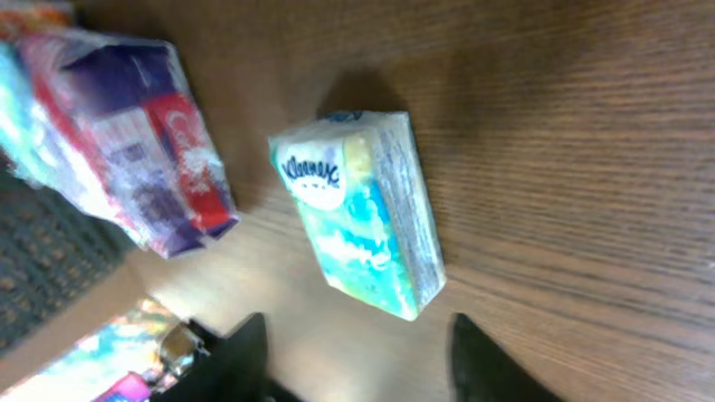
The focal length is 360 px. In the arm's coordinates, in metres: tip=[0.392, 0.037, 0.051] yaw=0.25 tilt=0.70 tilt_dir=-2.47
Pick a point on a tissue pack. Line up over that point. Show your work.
Tissue pack: at (358, 212)
Where the gripper would land: (455, 213)
Gap right in the image ≈ -0.023 m
Gap up in the image ≈ 0.007 m
Image right, in the arm's axes = (cos(yaw), sin(yaw)) = (cos(0.25), sin(0.25)) = (0.969, 0.247)
Image up, in the arm's axes = (-sin(yaw), cos(yaw)) = (-0.247, 0.969)
Move = gap right × image right + gap up × image up = -0.023 × (0.969, 0.247) + 0.007 × (-0.247, 0.969) = (-0.024, 0.001) m
Target = tip + move = (0.392, 0.037) + (-0.024, 0.001) = (0.368, 0.038) m
Length of the move = √((-0.024)² + 0.001²) = 0.024 m
Lined up to begin with (within 0.02 m)? 0.024 ≥ 0.02, so no
